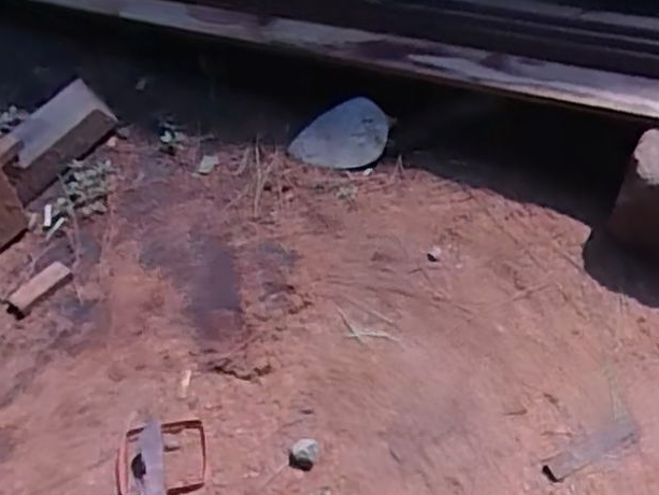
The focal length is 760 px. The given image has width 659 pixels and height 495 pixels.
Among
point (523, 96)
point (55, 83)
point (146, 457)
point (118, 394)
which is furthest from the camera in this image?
point (55, 83)

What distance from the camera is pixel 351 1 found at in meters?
0.857

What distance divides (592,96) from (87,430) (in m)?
0.580

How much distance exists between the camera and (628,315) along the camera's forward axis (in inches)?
27.73

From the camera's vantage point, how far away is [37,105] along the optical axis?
917 millimetres

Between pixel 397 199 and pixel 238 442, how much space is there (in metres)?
0.317

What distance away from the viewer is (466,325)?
2.352 ft

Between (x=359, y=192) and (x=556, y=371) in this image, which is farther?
(x=359, y=192)

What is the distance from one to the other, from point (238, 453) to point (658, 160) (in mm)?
466

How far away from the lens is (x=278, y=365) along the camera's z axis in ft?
2.310

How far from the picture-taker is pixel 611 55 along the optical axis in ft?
2.549

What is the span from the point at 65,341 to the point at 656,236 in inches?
22.18

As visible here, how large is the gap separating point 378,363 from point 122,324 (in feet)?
0.822

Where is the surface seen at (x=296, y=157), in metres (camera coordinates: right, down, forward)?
(-0.038, -0.102, 0.871)

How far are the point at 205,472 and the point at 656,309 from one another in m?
0.435

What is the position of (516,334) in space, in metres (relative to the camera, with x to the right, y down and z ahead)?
(0.175, 0.081, 0.705)

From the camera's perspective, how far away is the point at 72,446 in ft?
2.195

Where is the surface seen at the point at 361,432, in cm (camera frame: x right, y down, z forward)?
(2.8, 15.6, 64.7)

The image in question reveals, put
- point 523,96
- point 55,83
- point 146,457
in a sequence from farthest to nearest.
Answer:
point 55,83, point 523,96, point 146,457

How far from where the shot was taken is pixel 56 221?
2.744 feet

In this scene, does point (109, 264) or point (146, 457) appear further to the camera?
point (109, 264)

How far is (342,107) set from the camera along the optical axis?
0.876m

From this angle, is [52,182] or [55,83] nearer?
[52,182]
